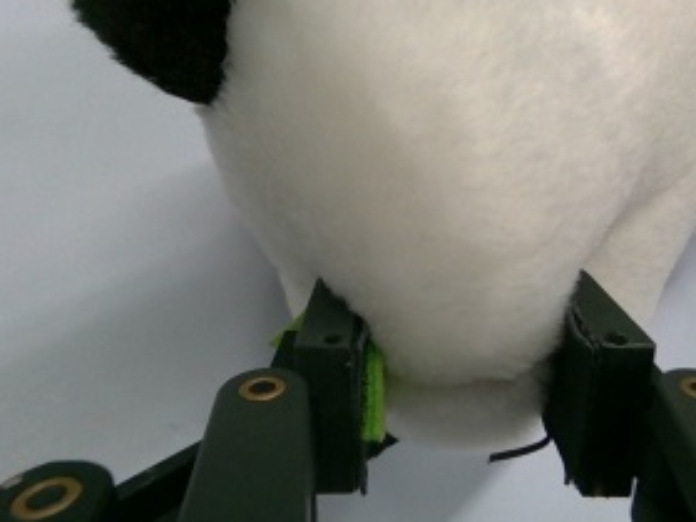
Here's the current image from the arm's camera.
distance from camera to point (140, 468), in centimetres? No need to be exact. approximately 13 centimetres
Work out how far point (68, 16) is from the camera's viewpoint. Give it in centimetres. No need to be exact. approximately 18 centimetres
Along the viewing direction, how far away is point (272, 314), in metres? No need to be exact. approximately 0.16 metres
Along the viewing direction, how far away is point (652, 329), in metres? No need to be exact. approximately 0.21 metres
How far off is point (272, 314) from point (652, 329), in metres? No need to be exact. approximately 0.16 metres
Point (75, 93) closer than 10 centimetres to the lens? nope
